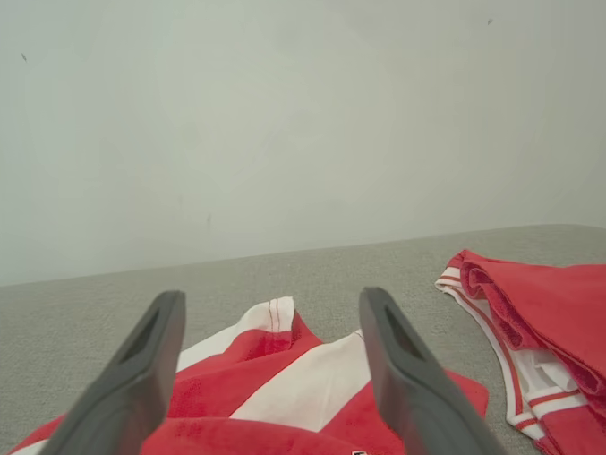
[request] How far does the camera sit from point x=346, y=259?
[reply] About 0.434 meters.
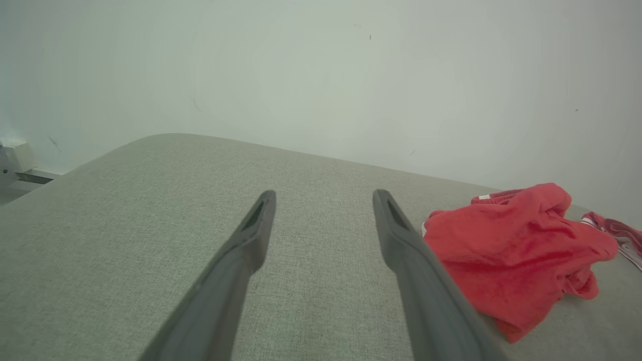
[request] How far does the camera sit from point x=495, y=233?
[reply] About 0.228 meters.
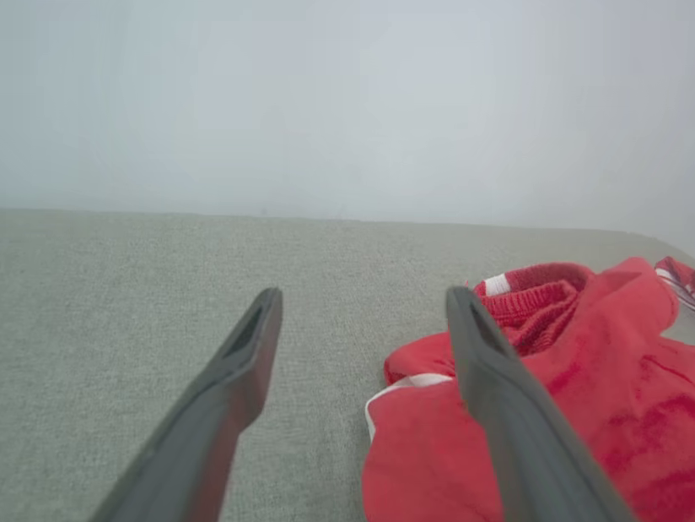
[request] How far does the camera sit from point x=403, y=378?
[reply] About 0.199 meters.
